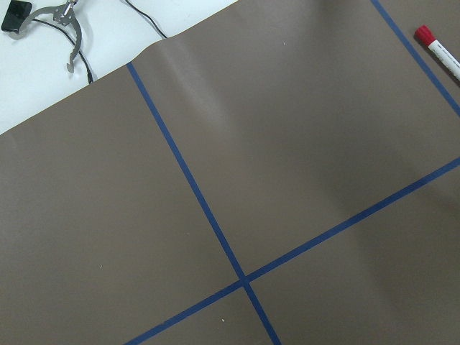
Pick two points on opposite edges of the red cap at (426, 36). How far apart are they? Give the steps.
Actual size ≈ 3.0 cm
Opposite edges: (418, 28), (432, 42)
Size in pixels = √((432 - 418)² + (42 - 28)²) = 20 px
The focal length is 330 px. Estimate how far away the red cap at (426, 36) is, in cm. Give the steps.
Depth = focal length · actual size / size in pixels = 330 · 3.0 / 20 = 49.5 cm
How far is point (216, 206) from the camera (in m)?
0.508
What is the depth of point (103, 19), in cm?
70.6
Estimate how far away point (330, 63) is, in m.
0.528
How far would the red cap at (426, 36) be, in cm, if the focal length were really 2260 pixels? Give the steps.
Depth = focal length · actual size / size in pixels = 2260 · 3.0 / 20 = 339.0 cm
